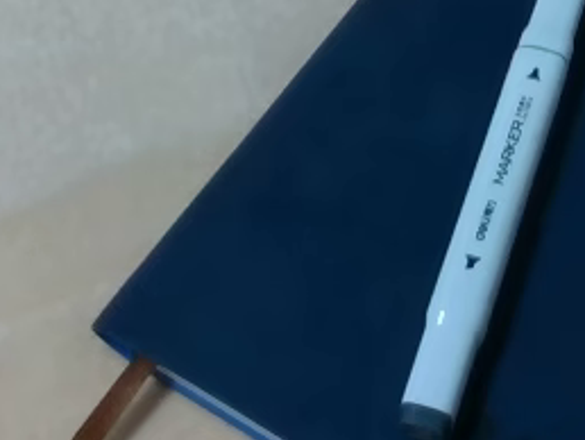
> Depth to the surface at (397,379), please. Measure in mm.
350 millimeters.
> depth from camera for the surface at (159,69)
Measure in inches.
About 16.3 inches.
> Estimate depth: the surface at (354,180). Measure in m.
Maybe 0.379 meters.
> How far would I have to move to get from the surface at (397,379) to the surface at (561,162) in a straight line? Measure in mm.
Straight line: 78 millimeters.
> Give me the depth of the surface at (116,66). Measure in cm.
Looks like 41.6 centimeters.
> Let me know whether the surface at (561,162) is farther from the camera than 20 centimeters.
Yes.
